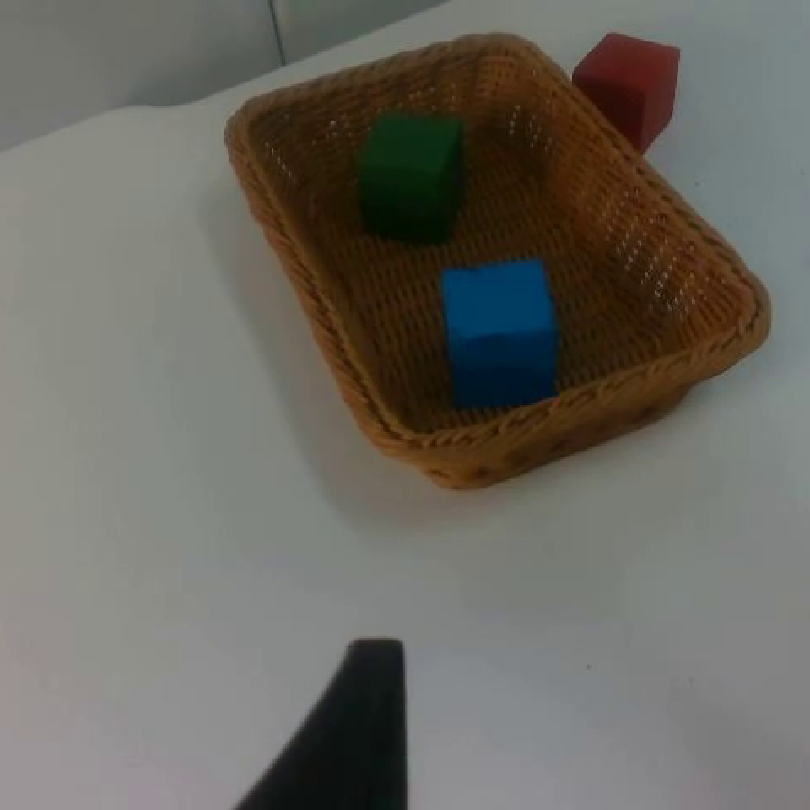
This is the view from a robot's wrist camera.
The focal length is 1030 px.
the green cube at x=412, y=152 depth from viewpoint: 22.2 inches
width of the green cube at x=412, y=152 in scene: 2.4 inches
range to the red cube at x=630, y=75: 24.3 inches
